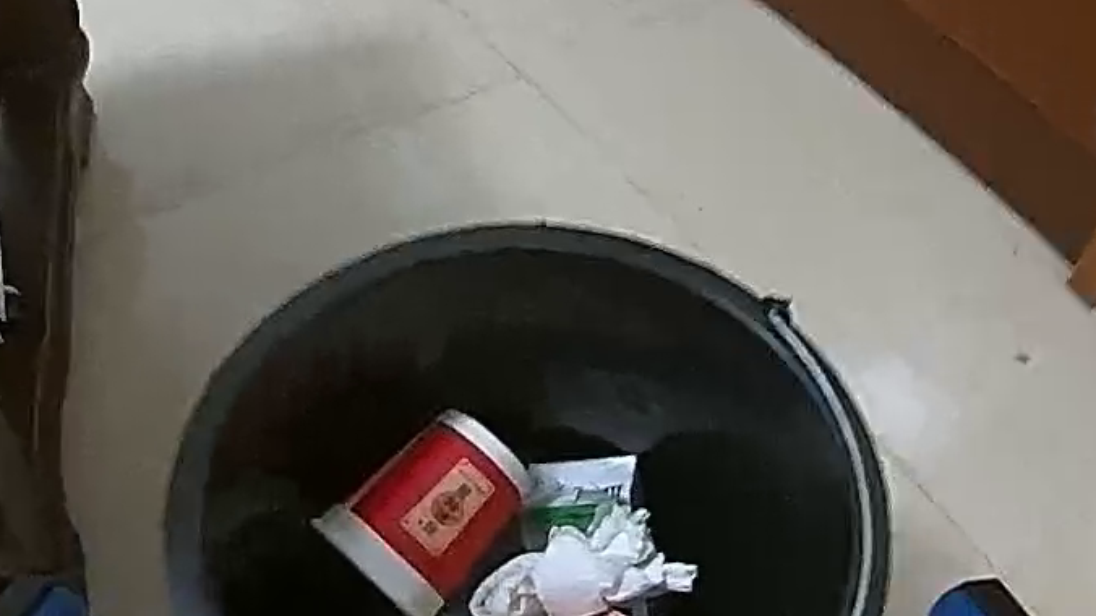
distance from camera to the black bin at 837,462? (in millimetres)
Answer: 339mm.
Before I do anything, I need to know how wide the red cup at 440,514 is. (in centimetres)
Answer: 8.1cm.
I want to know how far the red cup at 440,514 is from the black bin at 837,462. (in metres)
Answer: 0.164m.
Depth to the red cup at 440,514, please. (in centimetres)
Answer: 40.7cm.
